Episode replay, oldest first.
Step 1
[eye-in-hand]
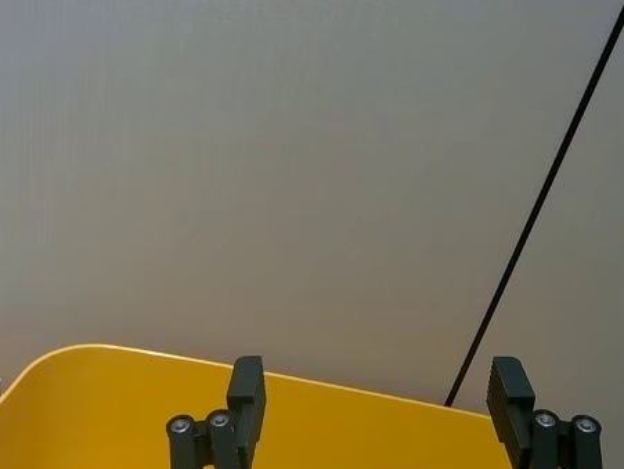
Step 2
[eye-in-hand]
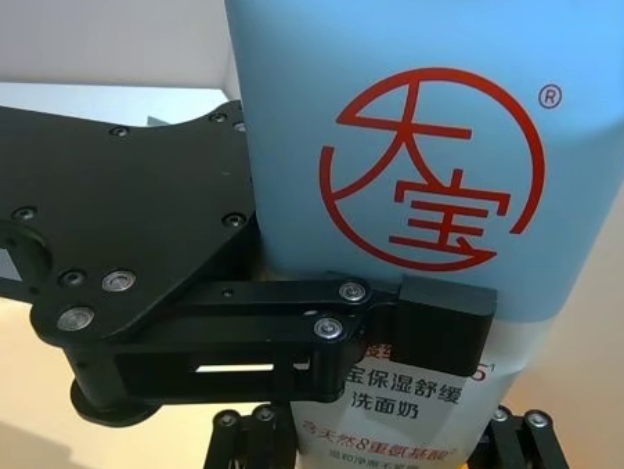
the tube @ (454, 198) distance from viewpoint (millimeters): 88
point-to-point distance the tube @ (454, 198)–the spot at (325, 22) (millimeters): 33
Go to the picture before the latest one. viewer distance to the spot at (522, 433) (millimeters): 139
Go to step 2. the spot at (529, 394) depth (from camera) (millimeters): 362
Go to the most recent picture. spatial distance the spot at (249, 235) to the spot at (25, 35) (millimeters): 606
